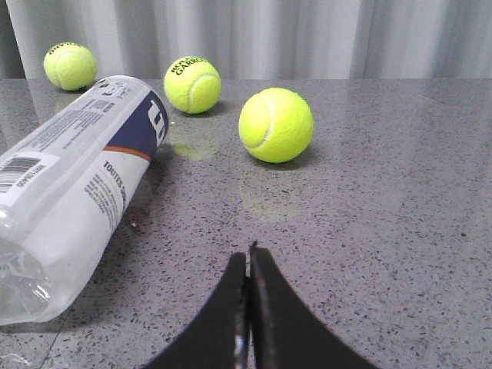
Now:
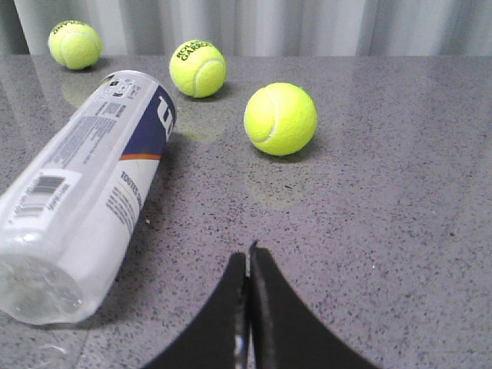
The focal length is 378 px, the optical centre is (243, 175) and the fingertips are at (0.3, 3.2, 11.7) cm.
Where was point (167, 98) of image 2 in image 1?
[159, 103]
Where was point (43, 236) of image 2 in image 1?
[8, 212]
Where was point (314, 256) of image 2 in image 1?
[314, 256]
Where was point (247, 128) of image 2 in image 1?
[242, 135]
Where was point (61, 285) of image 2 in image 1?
[27, 274]
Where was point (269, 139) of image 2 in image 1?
[264, 143]
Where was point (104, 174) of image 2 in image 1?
[84, 160]
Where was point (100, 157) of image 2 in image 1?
[82, 144]
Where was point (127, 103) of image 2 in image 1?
[116, 101]
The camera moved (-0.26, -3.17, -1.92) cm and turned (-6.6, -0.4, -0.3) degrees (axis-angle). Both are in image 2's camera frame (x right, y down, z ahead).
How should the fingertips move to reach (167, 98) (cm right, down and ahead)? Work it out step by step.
Match in image 1: (159, 103)
Lens distortion: small
Without the rotation = (159, 103) rotated by (6.6, 0.4, 0.3) degrees = (160, 56)
Parallax in y = 56 − 98 = -42 px
Pixels from centre = 56 − 175 = -119 px
Depth = (focal length × move down − pixels from centre × move ahead) / parallax = (378 × (-3.17) − (-119) × (-1.92)) / (-42) = (-1198.26 − 228.48) / (-42) = -1426.74 / (-42) = 34.0 cm
Right of the camera = (x − centre x) × depth / focal length = (167 − 243) × 34.0 / 378 = -6.8 cm
Down from the camera = (y − centre y) × depth / focal length = (98 − 175) × 34.0 / 378 = -6.9 cm
From the fingertips = (right, down, depth) − fingertips = (-6.8, -6.9, 34.0) − (0.3, 3.2, 11.7) = (-7.1, -10.1, 22.3) cm
If I closed now, would that point be between the fingertips? no
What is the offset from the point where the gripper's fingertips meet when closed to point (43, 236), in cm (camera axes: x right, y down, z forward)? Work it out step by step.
Match in image 1: (8, 212)
Lens distortion: small
Without the rotation = (8, 212) rotated by (6.6, 0.4, 0.3) degrees = (13, 167)
Parallax in y = 167 − 236 = -69 px
Pixels from centre = 167 − 175 = -8 px
Depth = (focal length × move down − pixels from centre × move ahead) / parallax = (378 × (-3.17) − (-8) × (-1.92)) / (-69) = (-1198.26 − 15.36) / (-69) = -1213.62 / (-69) = 17.6 cm
Right of the camera = (x − centre x) × depth / focal length = (43 − 243) × 17.6 / 378 = -9.3 cm
Down from the camera = (y − centre y) × depth / focal length = (236 − 175) × 17.6 / 378 = 2.8 cm
From the fingertips = (right, down, depth) − fingertips = (-9.3, 2.8, 17.6) − (0.3, 3.2, 11.7) = (-9.6, -0.4, 5.9) cm
If I closed now, would that point be between the fingertips? no
